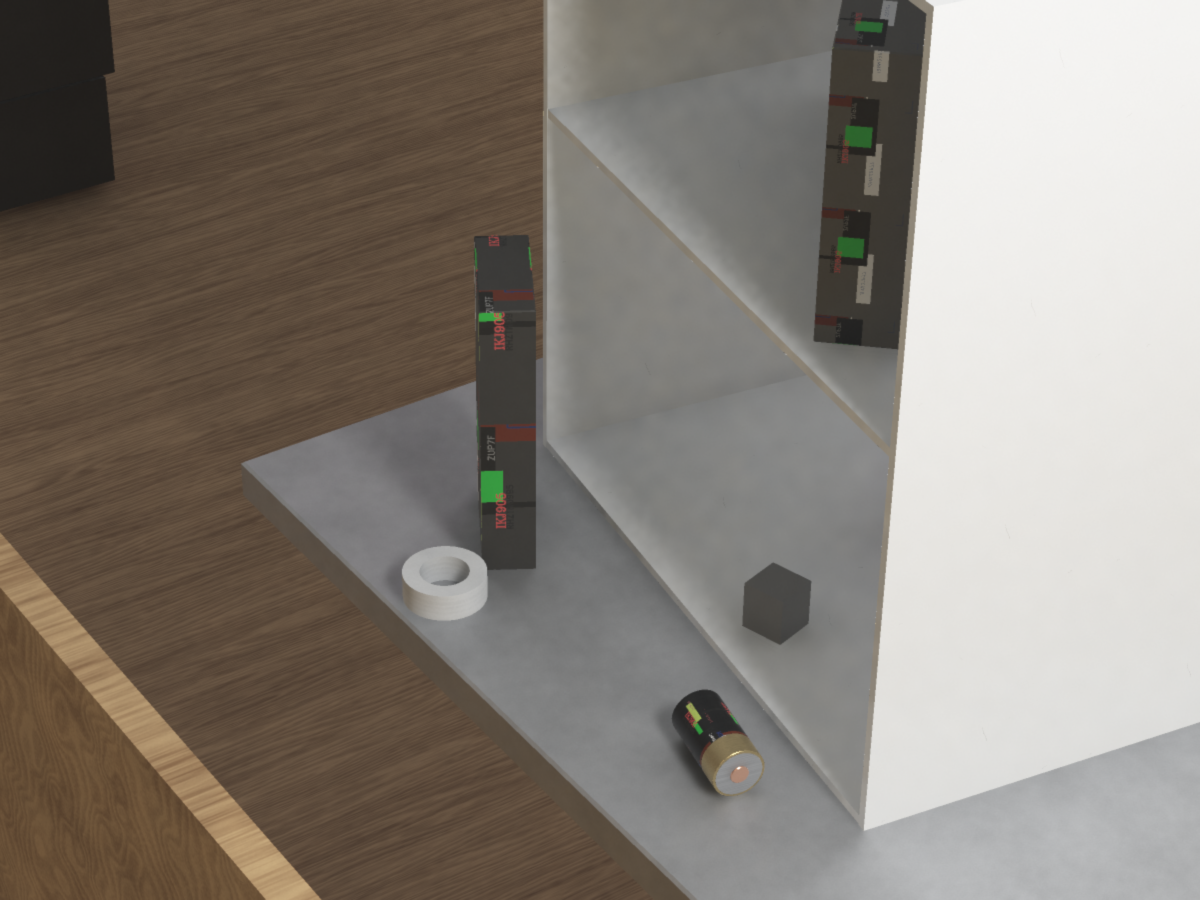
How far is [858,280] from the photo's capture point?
153.5 cm

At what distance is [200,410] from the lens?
307.3cm

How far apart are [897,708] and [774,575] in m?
0.20

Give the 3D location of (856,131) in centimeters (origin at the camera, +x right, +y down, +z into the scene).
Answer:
(13.6, -16.8, 148.6)

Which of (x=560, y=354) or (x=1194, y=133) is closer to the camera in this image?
(x=1194, y=133)

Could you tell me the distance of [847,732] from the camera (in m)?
1.68

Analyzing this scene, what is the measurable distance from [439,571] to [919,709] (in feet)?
1.21

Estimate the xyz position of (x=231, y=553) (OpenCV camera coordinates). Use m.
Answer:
(-0.374, 0.105, 2.852)

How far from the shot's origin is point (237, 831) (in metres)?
1.26

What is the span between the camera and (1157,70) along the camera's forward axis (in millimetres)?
1411

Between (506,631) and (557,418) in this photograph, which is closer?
(506,631)

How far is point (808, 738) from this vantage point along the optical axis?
167.2cm

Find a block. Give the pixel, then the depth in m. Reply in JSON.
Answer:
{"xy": [776, 603], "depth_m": 1.733}

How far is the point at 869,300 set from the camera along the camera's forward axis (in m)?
1.54

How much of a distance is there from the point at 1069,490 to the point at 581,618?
0.37m

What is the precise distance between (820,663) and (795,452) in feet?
0.77

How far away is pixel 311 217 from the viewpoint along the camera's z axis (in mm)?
3436

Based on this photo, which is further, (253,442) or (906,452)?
(253,442)
